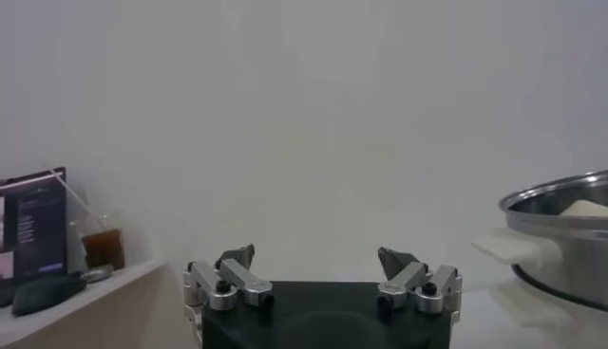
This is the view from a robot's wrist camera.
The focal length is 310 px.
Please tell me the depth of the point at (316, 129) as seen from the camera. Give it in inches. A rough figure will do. 26 inches
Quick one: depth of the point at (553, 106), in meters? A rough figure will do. 0.61 meters
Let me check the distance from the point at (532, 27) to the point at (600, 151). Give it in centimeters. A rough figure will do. 28 centimeters
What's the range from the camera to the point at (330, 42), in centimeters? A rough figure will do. 67 centimeters
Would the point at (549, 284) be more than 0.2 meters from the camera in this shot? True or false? true
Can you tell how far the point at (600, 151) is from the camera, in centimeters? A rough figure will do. 60 centimeters
